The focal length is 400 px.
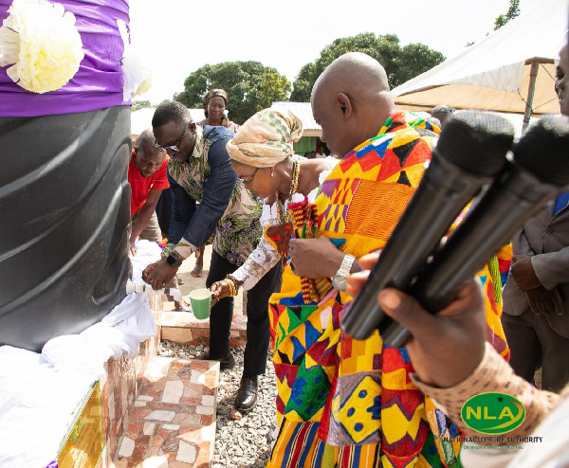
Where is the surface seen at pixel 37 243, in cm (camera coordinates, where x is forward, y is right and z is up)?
(144, -88, -4)

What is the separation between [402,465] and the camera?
1379mm

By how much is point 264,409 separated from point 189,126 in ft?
6.67

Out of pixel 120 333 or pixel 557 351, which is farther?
pixel 557 351

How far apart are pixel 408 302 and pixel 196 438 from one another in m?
2.22

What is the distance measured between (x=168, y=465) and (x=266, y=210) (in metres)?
1.49

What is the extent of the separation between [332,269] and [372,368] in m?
0.37

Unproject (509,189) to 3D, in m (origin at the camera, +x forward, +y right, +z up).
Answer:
(0.45, 0.25, 0.05)

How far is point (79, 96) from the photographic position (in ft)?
4.76

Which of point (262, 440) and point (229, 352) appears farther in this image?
point (229, 352)

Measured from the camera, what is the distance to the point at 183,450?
7.51 ft

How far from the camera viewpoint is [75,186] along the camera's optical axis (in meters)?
1.53

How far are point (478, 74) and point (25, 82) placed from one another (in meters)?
5.99

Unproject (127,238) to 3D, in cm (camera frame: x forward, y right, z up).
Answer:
(211, -82, -2)

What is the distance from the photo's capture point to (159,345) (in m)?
3.41

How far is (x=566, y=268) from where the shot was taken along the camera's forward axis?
202cm

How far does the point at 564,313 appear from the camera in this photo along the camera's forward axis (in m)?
2.13

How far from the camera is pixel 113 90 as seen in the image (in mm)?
1645

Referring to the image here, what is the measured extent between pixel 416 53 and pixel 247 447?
29.1 meters

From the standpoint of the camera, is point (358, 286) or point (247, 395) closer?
point (358, 286)

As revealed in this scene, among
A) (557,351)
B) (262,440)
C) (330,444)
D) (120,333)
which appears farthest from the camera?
(262,440)

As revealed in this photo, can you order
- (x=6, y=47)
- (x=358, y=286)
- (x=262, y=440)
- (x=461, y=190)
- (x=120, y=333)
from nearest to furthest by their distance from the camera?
1. (x=461, y=190)
2. (x=358, y=286)
3. (x=6, y=47)
4. (x=120, y=333)
5. (x=262, y=440)

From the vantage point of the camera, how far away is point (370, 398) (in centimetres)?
140
